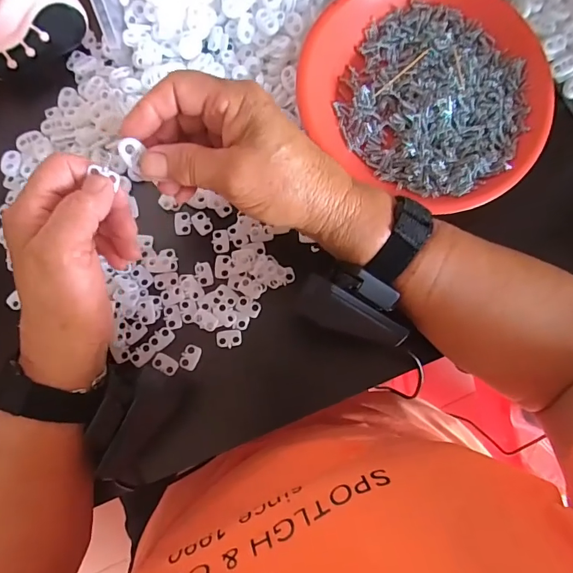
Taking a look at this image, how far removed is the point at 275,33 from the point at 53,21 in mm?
174

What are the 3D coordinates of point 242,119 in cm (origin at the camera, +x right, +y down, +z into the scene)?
(-2.5, -9.1, 24.2)

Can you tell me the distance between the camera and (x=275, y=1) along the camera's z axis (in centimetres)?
35.8

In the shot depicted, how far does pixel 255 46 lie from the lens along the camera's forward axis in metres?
0.362

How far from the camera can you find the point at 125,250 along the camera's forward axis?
279 mm

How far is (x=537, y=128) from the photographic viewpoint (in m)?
0.348

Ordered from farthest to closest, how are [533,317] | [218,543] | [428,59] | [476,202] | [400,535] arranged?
[428,59] > [476,202] > [533,317] > [218,543] > [400,535]

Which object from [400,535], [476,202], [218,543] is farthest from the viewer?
[476,202]

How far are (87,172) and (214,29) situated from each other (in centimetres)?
18.9

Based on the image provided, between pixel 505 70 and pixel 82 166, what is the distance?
331 millimetres

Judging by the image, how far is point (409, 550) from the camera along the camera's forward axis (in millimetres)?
183

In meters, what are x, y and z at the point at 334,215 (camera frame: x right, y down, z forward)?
(0.028, -0.041, 0.259)

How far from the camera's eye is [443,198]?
1.109ft

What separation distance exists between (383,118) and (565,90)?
158 mm

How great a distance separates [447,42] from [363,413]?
31.8 centimetres

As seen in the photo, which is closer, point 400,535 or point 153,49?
point 400,535

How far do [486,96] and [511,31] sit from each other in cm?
5.8

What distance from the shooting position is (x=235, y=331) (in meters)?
0.323

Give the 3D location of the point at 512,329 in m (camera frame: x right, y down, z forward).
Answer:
(0.135, 0.026, 0.263)

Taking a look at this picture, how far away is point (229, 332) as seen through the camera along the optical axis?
322 millimetres

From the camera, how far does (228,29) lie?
0.363m

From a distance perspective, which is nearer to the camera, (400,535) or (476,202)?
(400,535)
